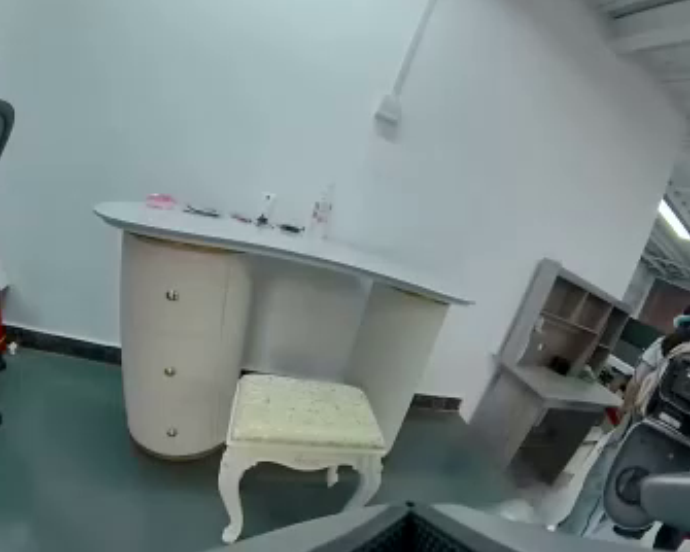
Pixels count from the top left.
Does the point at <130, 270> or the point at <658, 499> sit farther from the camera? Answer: The point at <130, 270>.
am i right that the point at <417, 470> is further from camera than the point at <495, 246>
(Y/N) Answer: N.
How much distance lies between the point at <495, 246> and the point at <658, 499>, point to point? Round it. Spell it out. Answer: One hundred forty-seven centimetres.
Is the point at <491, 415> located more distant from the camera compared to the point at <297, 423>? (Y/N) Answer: Y.
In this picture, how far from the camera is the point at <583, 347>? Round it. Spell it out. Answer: One hundred fifty-six centimetres.
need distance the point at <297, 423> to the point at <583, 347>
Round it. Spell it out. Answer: One hundred eighty-six centimetres.
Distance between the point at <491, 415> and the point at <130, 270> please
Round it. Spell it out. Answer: One hundred seventy-four centimetres.
